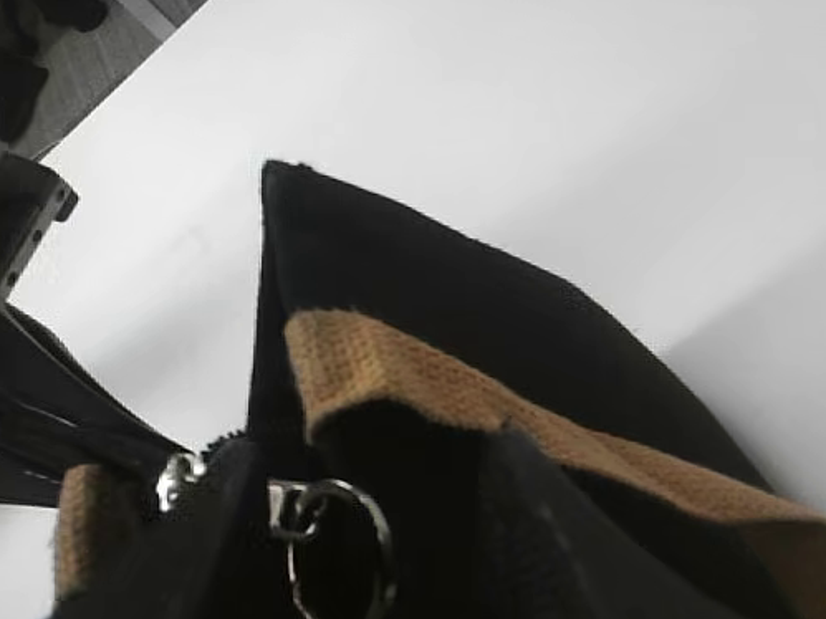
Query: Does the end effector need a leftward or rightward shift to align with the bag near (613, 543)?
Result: Looks like right.
